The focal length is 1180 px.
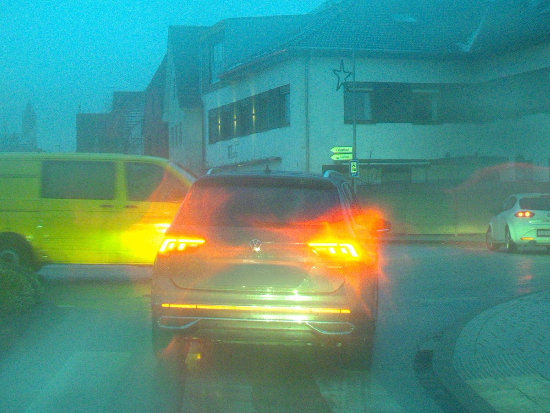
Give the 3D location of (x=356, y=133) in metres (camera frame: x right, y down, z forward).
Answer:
(3.36, -2.96, 48.24)

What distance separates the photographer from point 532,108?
150 feet

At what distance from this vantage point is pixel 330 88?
47.9 meters

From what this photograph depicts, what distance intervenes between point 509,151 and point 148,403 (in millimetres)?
41196

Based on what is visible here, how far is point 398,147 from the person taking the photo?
48816 mm

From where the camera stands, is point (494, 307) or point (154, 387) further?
point (494, 307)

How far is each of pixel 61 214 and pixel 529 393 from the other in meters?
10.3

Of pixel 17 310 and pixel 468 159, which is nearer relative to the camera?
pixel 17 310

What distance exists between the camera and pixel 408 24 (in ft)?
168

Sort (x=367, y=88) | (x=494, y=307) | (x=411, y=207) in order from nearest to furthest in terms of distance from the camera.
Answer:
(x=494, y=307), (x=411, y=207), (x=367, y=88)

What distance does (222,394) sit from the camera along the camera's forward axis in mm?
8736

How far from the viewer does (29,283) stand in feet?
40.1

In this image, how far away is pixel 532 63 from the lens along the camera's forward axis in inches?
1826

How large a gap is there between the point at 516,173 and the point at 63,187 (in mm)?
32649

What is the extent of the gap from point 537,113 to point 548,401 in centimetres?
3833

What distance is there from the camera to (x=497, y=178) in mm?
49684

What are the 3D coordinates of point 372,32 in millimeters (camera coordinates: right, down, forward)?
(4078, -7225, 49456)

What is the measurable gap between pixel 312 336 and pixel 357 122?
39863mm

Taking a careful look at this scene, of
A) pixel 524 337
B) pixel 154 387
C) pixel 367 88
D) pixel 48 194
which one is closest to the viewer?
pixel 154 387

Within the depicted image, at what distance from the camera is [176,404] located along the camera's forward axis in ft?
27.5

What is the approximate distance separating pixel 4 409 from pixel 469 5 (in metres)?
48.9

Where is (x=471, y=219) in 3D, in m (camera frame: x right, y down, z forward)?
(7.16, 0.45, 43.04)

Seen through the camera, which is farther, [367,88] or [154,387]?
[367,88]
